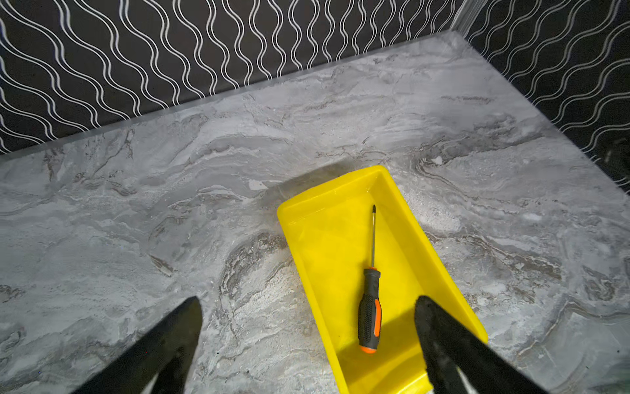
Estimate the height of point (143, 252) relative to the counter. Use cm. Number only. 0.0
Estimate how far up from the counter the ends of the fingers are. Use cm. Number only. 26.0
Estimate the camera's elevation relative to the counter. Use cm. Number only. 36.7
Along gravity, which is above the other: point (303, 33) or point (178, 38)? point (178, 38)
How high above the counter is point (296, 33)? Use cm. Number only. 6.6
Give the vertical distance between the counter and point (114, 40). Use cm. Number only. 12.1
